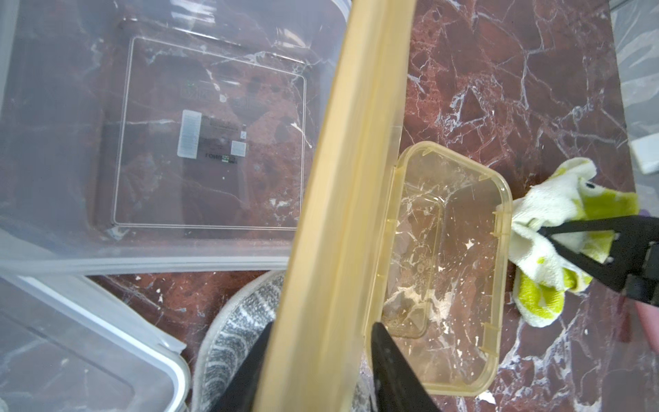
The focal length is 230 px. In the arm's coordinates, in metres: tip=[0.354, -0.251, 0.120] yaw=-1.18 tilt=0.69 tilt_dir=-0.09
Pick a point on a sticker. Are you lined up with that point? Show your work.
Sticker: at (191, 122)
Spot straight below the gripper: (283, 285)
Offset right in the picture ≈ -0.075 m
Offset up in the picture ≈ 0.122 m
Picture right, in the arm's axes = (cos(yaw), sin(yaw)) = (cos(-1.18), sin(-1.18)) = (0.381, -0.925)
Picture up, in the arm's axes = (-sin(yaw), cos(yaw)) = (0.925, 0.381)
Move = offset right × picture right + offset up × picture up = -0.075 × (0.381, -0.925) + 0.122 × (0.925, 0.381) = (0.084, 0.116) m
New position = tip + move = (0.354, -0.251) + (0.084, 0.116) = (0.438, -0.135) m
Length of the move = √(0.084² + 0.116²) = 0.143 m
Lined up (within 0.02 m)? 0.143 ≥ 0.02, so no
